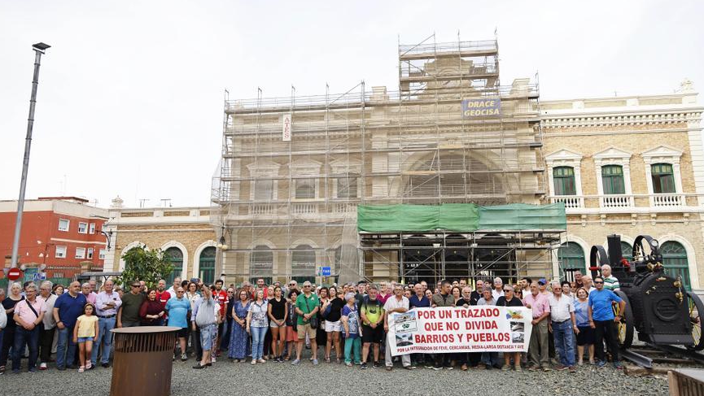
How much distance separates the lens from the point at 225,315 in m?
9.76

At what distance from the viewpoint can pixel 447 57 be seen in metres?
21.3

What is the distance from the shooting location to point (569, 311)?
8.53 metres

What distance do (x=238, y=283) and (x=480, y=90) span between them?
1438 cm

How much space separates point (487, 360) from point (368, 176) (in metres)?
11.9

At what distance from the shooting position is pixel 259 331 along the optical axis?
30.2ft

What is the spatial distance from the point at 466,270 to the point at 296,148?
9502 millimetres

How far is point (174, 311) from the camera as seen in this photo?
9008 millimetres

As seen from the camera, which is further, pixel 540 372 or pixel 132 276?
pixel 132 276

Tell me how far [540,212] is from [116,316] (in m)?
14.2

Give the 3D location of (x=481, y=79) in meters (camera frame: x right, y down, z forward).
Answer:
(6.13, -5.63, 21.54)

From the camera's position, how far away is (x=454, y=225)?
1654 centimetres

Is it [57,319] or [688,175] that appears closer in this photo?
[57,319]

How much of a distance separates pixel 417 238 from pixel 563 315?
361 inches

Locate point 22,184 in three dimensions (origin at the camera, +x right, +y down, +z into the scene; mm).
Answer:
(-9675, -383, 13291)

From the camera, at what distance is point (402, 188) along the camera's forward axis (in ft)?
65.7

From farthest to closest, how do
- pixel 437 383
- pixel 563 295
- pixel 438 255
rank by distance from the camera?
pixel 438 255
pixel 563 295
pixel 437 383

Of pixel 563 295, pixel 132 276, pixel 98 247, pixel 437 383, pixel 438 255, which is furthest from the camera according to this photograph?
pixel 98 247

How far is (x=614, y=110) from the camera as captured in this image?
68.7 feet

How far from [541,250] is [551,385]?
1255 centimetres

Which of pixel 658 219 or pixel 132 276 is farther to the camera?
pixel 658 219

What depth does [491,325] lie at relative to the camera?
27.9 feet

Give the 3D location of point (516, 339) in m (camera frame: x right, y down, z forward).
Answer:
(3.04, 2.62, 8.44)
